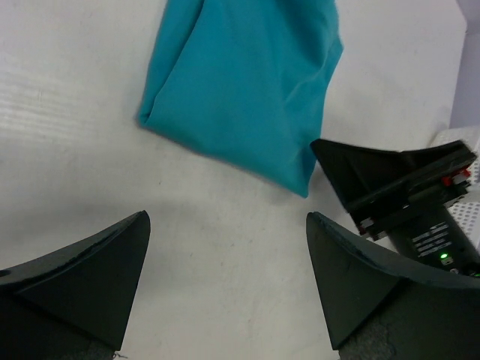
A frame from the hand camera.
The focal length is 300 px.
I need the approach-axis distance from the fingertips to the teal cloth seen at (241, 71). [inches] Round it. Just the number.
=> 6
